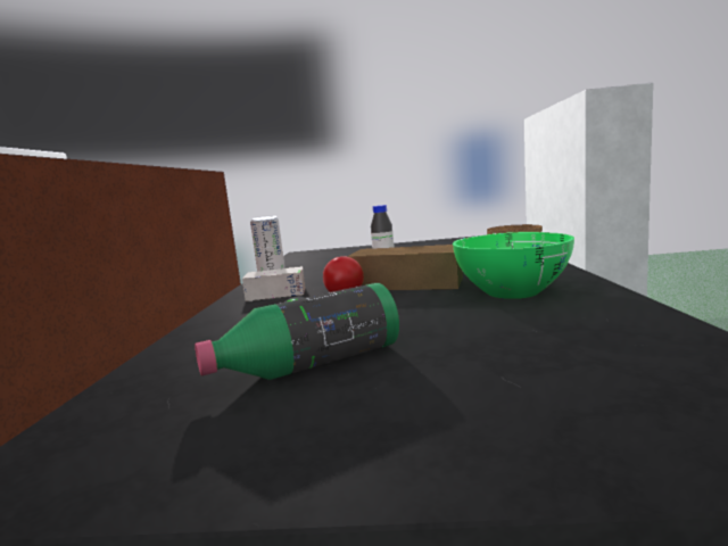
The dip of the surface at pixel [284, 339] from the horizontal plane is 73°.
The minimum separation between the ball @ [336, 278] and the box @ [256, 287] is 5 centimetres.
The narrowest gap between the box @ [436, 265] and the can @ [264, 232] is 15 centimetres.
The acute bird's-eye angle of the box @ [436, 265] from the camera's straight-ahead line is 71°.
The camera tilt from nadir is 79°.
